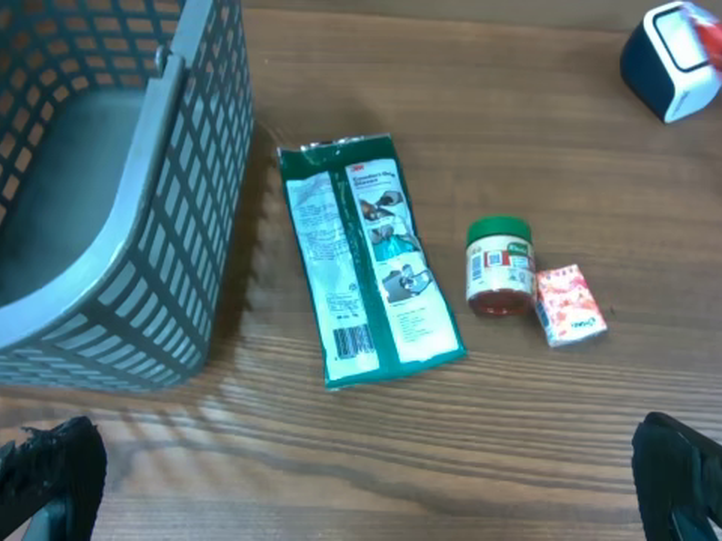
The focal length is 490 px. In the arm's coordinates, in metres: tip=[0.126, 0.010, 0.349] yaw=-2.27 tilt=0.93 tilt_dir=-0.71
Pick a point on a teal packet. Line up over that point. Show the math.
Teal packet: at (384, 314)
Where the gripper would land: (367, 502)
Offset right in the picture ≈ 0.013 m
Offset up in the picture ≈ 0.170 m
Picture right, in the arm's axes = (cos(yaw), sin(yaw)) = (cos(-2.27), sin(-2.27)) = (-0.644, -0.765)
Picture up, in the arm's axes = (-sin(yaw), cos(yaw)) = (0.765, -0.644)
Move = offset right * picture right + offset up * picture up = 0.013 * (-0.644, -0.765) + 0.170 * (0.765, -0.644) = (0.122, -0.119) m
Target = tip + move = (0.126, 0.010) + (0.122, -0.119) = (0.248, -0.109) m
Distance to move = sqrt(0.122^2 + (-0.119)^2) = 0.170 m
Lined up already (within 0.02 m)? 0.170 >= 0.02, so no
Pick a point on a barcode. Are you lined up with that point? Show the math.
Barcode: at (354, 340)
Where the gripper would land: (367, 502)
Offset right in the picture ≈ -0.017 m
Offset up in the picture ≈ 0.143 m
Picture right, in the arm's axes = (cos(yaw), sin(yaw)) = (cos(-2.27), sin(-2.27)) = (-0.644, -0.765)
Picture up, in the arm's axes = (-sin(yaw), cos(yaw)) = (0.765, -0.644)
Move = offset right * picture right + offset up * picture up = -0.017 * (-0.644, -0.765) + 0.143 * (0.765, -0.644) = (0.120, -0.079) m
Target = tip + move = (0.126, 0.010) + (0.120, -0.079) = (0.246, -0.069) m
Distance to move = sqrt(0.120^2 + (-0.079)^2) = 0.144 m
Lined up (within 0.02 m)? 0.144 >= 0.02, so no
